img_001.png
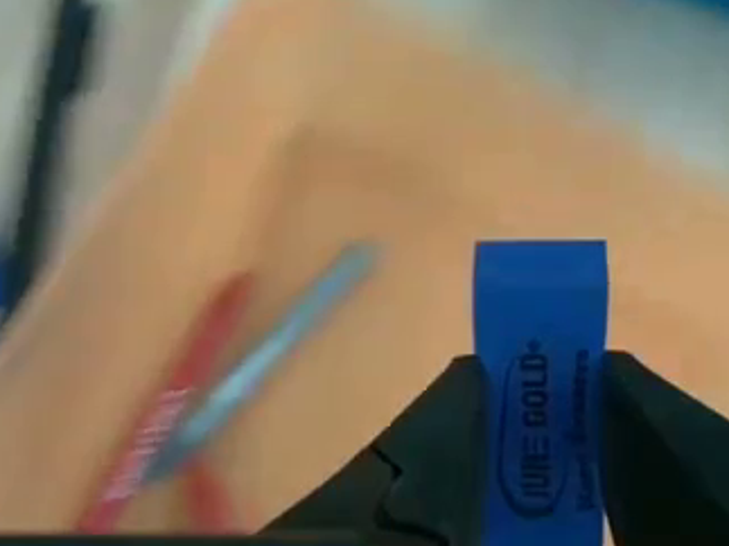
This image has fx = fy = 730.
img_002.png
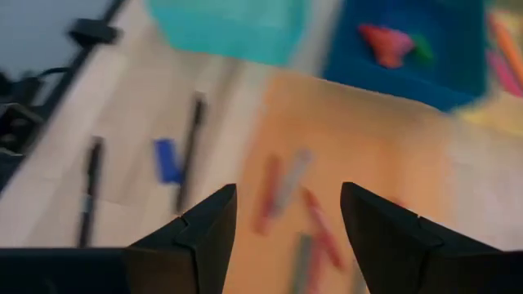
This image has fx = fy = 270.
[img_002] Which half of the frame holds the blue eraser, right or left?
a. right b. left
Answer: b
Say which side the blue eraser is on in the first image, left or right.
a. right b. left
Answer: a
